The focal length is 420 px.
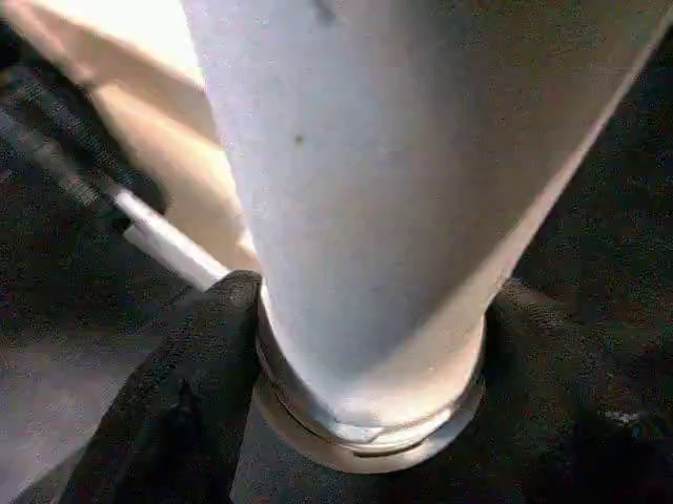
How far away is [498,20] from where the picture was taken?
1.35 inches

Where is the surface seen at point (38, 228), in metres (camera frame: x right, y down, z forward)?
(-0.124, -0.011, 0.171)

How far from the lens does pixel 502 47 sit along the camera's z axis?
35 millimetres

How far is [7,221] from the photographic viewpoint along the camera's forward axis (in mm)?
173

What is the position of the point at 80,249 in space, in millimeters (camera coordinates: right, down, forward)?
(-103, -2, 165)

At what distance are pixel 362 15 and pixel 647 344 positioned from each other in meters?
0.156

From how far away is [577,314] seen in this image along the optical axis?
14.7 centimetres

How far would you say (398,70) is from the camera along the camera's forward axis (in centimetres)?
3.7

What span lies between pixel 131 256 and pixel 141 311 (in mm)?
26

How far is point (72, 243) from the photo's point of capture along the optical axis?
0.547 ft

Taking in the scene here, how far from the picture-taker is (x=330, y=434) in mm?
92

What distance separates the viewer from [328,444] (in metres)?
0.092

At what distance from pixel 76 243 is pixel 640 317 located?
0.216 m

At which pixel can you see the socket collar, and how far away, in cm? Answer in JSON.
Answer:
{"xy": [369, 462], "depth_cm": 9.0}
